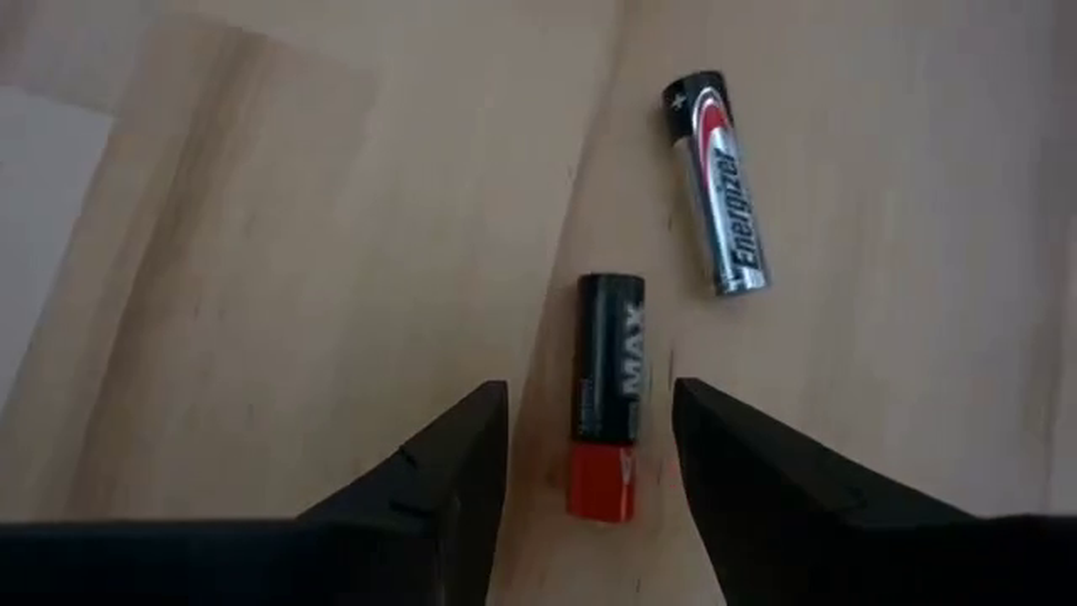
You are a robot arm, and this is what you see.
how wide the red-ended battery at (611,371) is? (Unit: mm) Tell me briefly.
I'd estimate 14 millimeters.
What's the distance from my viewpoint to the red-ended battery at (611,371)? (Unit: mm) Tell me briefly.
It's about 112 millimeters away.
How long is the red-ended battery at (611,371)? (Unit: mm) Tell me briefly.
50 millimeters or so.
